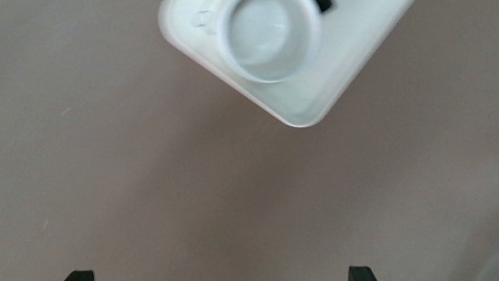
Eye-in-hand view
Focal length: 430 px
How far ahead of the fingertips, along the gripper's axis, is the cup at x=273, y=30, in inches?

13.1

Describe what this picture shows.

A blurry view from above of a round white cup-like object on a white tray with rounded corners, resting on a plain brownish-grey surface, with two dark tips at the bottom edge.

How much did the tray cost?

Can't tell from the photo.

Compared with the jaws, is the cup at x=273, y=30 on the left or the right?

right

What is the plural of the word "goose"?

The plural of "goose" is "geese".

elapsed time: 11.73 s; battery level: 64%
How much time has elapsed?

11.73 s

